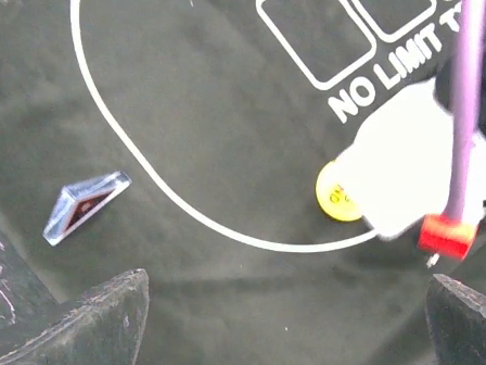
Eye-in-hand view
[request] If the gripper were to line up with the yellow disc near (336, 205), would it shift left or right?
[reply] Right, that's it.
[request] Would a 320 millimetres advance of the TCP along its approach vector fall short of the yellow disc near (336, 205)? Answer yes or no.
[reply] No.
